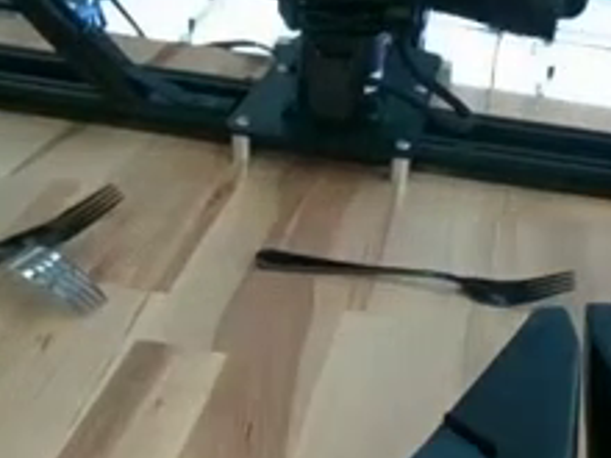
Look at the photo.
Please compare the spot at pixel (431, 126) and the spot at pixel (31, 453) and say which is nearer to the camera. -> The spot at pixel (31, 453)
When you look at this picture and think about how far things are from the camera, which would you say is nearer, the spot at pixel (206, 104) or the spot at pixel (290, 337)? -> The spot at pixel (290, 337)
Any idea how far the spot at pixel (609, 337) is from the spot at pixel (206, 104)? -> 56.9 centimetres
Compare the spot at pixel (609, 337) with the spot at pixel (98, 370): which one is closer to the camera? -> The spot at pixel (609, 337)
